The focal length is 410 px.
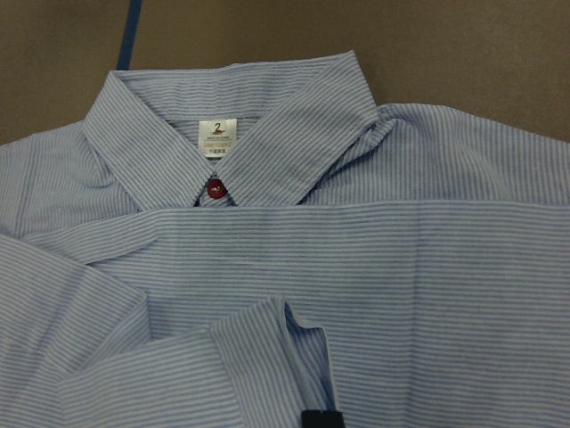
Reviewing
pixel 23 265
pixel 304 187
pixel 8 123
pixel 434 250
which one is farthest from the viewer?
pixel 8 123

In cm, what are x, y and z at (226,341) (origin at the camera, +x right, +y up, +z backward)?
(-3.2, -6.9, -21.9)

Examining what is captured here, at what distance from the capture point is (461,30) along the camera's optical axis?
0.24m

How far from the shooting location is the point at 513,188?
21.5 centimetres

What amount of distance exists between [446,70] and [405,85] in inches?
0.94

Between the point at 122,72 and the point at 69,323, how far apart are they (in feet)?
0.55

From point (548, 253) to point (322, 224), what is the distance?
0.11 m

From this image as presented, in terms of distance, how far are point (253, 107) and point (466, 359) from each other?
0.597ft

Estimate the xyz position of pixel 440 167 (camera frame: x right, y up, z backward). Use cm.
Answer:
(8.2, 2.4, -21.9)

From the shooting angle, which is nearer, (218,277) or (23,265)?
(218,277)

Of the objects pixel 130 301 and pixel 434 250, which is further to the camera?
pixel 130 301

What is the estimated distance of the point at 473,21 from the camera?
0.781 ft

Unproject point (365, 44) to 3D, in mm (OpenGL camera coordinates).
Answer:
(48, 103, -251)

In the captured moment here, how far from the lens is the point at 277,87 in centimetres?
25.5

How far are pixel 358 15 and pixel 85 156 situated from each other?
0.20 meters

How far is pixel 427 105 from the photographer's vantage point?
228 millimetres

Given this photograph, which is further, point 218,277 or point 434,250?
point 218,277

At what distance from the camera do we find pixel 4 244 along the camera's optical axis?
0.906ft

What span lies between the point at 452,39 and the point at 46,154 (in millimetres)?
274

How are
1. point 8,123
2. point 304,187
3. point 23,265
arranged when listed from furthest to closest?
point 8,123
point 23,265
point 304,187

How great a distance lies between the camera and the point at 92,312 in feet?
0.82

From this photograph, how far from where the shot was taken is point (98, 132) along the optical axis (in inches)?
10.62

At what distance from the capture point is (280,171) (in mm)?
237
